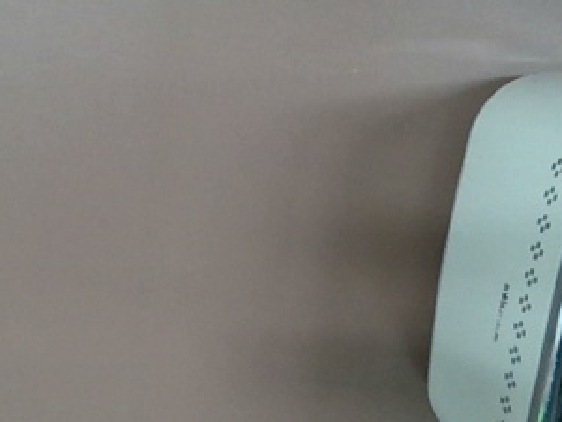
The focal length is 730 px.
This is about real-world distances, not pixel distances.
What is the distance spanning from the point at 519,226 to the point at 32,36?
31.3 cm

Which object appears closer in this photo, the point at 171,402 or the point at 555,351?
the point at 555,351

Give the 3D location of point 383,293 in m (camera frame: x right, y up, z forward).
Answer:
(0.068, -0.057, 0.510)

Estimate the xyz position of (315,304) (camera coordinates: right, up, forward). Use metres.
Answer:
(0.022, -0.065, 0.507)

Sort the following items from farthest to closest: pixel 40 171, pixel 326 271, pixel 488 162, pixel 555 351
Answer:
1. pixel 326 271
2. pixel 40 171
3. pixel 488 162
4. pixel 555 351

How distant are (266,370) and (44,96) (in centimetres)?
24.3

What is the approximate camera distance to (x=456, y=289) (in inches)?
18.34

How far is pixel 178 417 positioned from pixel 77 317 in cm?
10.3

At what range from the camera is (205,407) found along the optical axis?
515 mm

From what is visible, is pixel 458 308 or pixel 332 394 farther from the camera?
pixel 332 394

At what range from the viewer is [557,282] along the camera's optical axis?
0.338 metres

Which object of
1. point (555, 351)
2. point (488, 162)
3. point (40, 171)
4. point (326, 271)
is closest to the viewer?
point (555, 351)

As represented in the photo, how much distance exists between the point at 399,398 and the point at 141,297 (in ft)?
0.645

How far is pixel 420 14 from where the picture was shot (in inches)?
18.76

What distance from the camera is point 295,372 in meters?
0.515

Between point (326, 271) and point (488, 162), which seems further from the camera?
point (326, 271)

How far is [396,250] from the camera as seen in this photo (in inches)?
19.86

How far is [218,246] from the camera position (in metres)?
0.493

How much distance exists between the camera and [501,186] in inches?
16.30

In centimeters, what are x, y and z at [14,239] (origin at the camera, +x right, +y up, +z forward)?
(-18.4, -1.9, 48.0)

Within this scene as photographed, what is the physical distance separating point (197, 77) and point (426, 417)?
0.288 m

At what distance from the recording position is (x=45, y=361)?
498mm

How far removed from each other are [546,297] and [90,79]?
298 millimetres
